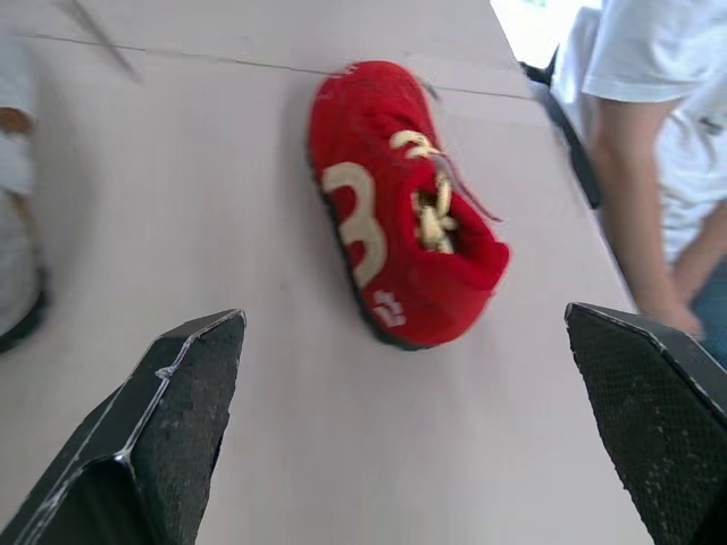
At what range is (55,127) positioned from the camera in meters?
0.196

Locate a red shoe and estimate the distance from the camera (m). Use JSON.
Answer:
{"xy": [397, 226], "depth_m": 0.178}

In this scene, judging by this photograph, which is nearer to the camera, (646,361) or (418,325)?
(646,361)

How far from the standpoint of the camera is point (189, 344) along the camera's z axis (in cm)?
7.4

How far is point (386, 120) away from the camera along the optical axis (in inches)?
8.25

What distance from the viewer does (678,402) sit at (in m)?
0.066

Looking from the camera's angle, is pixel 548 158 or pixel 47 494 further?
pixel 548 158

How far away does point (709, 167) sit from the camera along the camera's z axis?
661 mm

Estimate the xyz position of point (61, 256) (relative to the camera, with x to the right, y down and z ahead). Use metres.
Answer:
(-0.117, -0.007, 0.173)

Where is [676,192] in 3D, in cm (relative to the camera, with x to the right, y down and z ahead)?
(49.2, -12.8, 68.5)

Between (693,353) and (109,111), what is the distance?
24.0 centimetres

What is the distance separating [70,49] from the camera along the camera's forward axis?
0.216 m

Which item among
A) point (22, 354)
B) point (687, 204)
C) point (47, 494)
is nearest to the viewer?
point (47, 494)

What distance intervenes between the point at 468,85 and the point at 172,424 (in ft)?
0.999

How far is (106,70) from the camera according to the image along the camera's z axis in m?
0.219

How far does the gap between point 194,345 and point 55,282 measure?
0.128 meters

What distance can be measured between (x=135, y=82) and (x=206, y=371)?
20.1cm

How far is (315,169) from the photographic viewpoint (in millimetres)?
230
